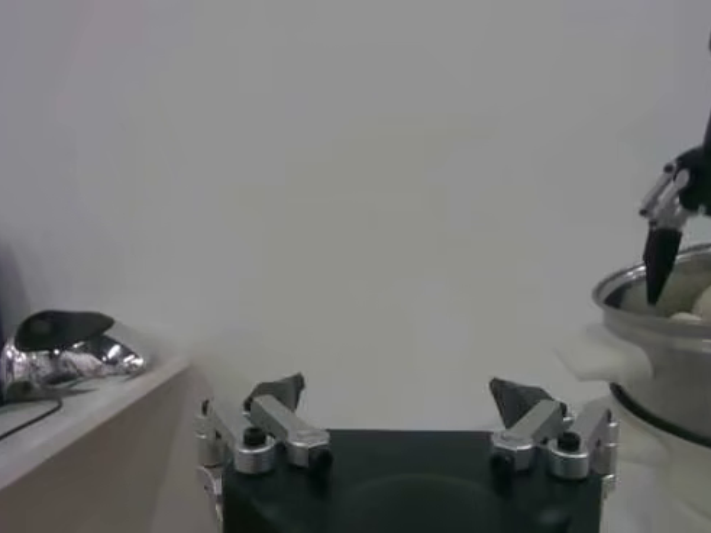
If I'm looking through this camera, how far away is point x=162, y=213?
=> It's about 67.4 centimeters away.
Depth reading at point x=39, y=381?
=> Around 61.5 centimeters.
Going by depth from the camera, is point x=131, y=126 the nearer one relative to point x=650, y=307? Yes or no?
=> no
How far off is point x=158, y=162 from whoever took this picture?
=> Its depth is about 67.2 centimeters.
Checking: how far is point x=301, y=52 from point x=131, y=126?
=> roughly 25.8 centimeters
Checking: how far is point x=115, y=436 from my camera right now?
=> That's 69.7 centimeters.
What is the Euclidean distance between point x=39, y=381 and point x=162, y=213?
=> Best guess: 26.2 centimeters.
